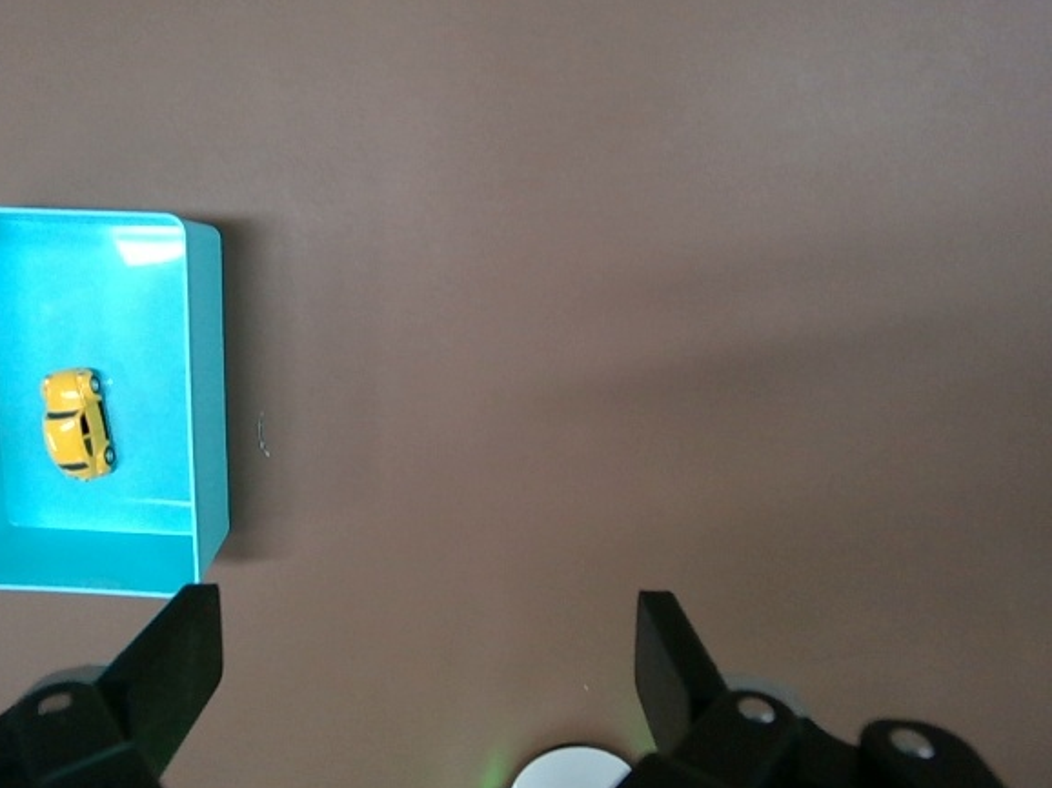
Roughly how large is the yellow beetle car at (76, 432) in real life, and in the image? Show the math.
True span ≈ 10.3 cm
Edge pixels: (63, 370), (86, 478)
Span in the image = √((86 - 63)² + (478 - 370)²) = 110 px
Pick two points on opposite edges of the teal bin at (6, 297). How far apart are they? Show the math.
True span ≈ 33.6 cm
Edge pixels: (58, 212), (58, 590)
Span in the image = 590 - 212 = 378 px
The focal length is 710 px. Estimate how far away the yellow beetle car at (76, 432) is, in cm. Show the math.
Distance from the camera = focal length · true span / span in the image = 710 · 10.3 / 110 = 66.5 cm
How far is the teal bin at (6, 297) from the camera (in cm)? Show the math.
Distance from the camera = focal length · true span / span in the image = 710 · 33.6 / 378 = 63.1 cm
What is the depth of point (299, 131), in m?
0.62
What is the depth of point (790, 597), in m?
0.69
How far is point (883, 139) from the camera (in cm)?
61.6
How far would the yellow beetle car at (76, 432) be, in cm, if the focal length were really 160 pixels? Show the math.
Distance from the camera = focal length · true span / span in the image = 160 · 10.3 / 110 = 15.0 cm
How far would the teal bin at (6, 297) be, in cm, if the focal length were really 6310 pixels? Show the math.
Distance from the camera = focal length · true span / span in the image = 6310 · 33.6 / 378 = 560.9 cm
